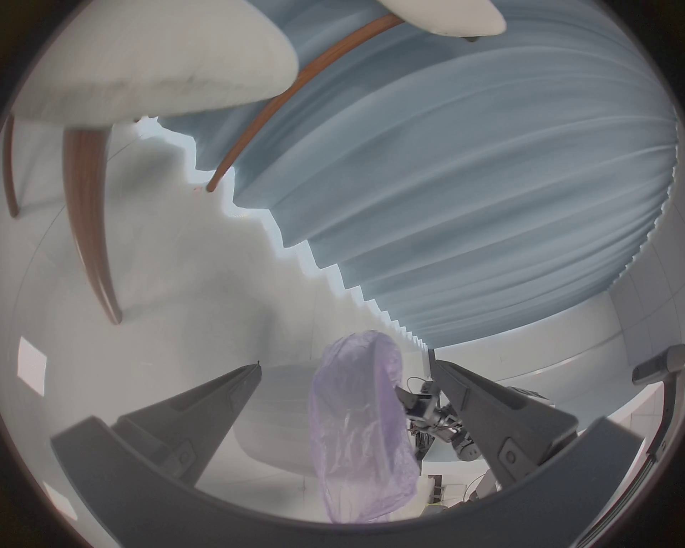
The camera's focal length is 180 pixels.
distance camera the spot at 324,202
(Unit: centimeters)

52.3 centimeters

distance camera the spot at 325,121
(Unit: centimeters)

31.6 centimeters

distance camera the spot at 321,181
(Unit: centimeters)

50.8 centimeters

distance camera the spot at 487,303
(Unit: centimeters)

108.1 centimeters

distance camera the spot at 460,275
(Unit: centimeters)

78.5 centimeters

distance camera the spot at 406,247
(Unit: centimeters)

72.2 centimeters

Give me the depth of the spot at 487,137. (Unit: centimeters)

30.0 centimeters

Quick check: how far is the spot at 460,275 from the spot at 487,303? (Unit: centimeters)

58.1 centimeters

